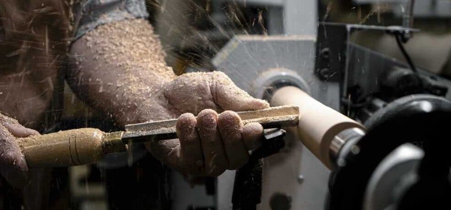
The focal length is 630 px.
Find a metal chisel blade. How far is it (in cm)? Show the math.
Position in the image: (247, 117)
Edges: (122, 136), (298, 114)
Size in pixels = sqrt((298 - 122)^2 + (136 - 114)^2) = 177 px
True size: about 18.3 cm
Depth = focal length * true size / size in pixels = 630 * 18.3 / 177 = 65.1 cm
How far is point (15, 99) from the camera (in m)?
0.81
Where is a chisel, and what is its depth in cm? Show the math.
Position in the image: (118, 142)
Edges: (22, 151), (297, 112)
Size in pixels = sqrt((297 - 22)^2 + (151 - 112)^2) = 278 px
True size: about 29.3 cm
Depth = focal length * true size / size in pixels = 630 * 29.3 / 278 = 66.4 cm
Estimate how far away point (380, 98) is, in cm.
89.1
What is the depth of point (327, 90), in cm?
82.2
